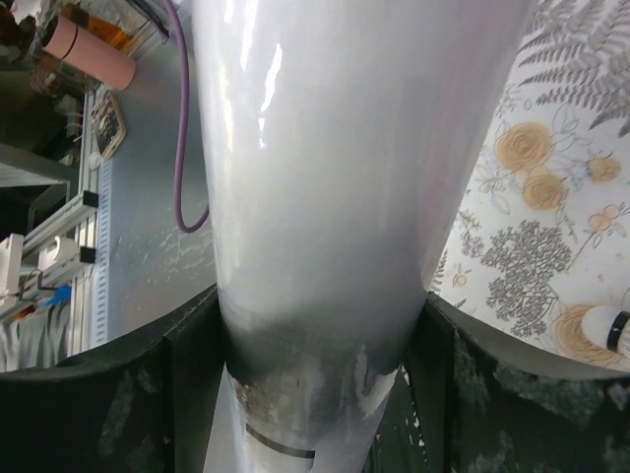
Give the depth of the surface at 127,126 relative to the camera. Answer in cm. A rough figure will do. about 69 centimetres
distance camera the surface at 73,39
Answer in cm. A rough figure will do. about 64 centimetres
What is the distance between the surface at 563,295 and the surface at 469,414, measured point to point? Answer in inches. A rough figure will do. about 9 inches
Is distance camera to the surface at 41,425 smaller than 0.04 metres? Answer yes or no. no
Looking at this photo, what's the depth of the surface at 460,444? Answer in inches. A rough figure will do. about 3 inches
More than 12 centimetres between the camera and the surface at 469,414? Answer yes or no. no
